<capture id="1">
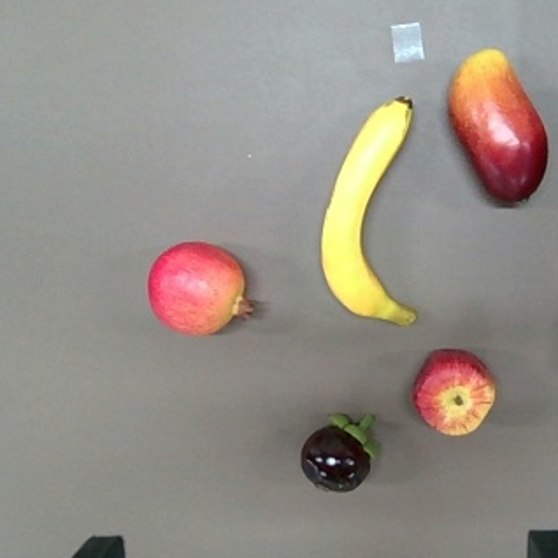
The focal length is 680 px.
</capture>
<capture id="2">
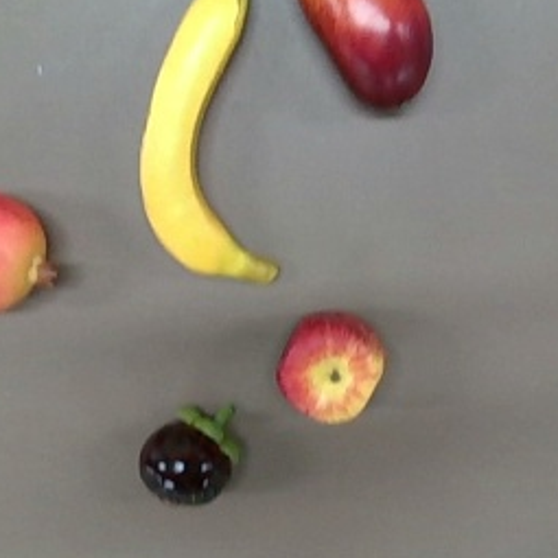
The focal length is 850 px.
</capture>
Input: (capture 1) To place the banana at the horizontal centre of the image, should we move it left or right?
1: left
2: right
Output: 1
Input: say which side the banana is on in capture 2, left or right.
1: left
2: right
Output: 1
